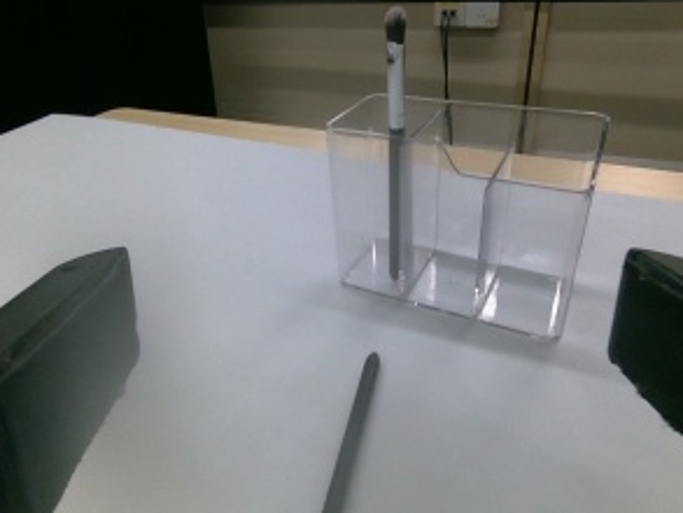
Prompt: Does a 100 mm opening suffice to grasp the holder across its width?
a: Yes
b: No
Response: b

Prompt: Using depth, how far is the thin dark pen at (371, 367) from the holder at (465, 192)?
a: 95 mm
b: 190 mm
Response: a

